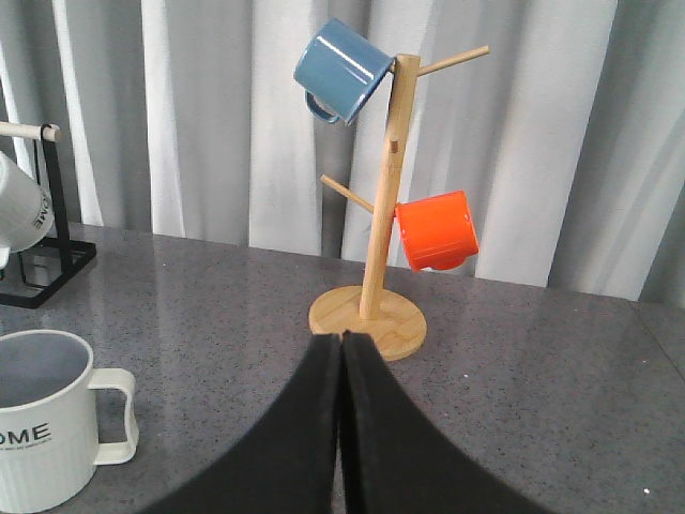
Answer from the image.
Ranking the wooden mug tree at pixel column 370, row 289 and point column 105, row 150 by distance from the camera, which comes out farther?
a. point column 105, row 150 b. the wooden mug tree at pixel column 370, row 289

a

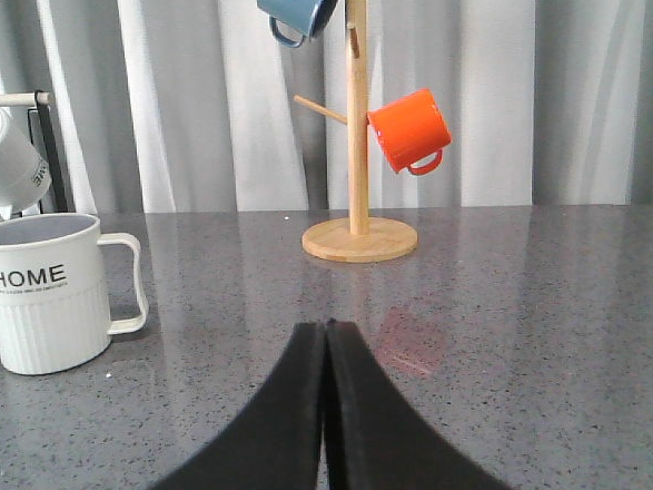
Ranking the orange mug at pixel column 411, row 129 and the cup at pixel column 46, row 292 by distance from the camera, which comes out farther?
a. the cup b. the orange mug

b

